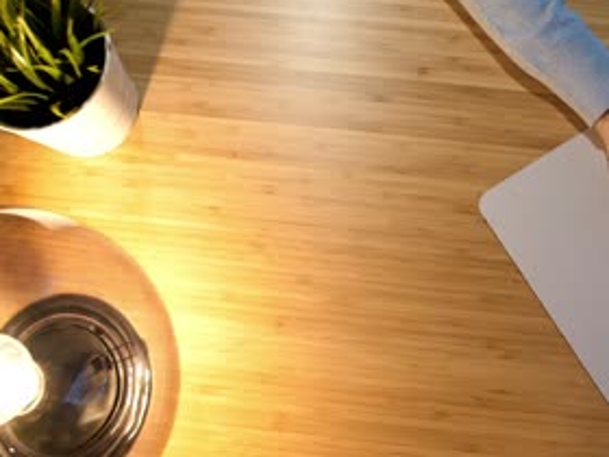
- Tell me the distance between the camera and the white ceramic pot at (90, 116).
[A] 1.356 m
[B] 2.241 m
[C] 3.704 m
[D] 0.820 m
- [D]
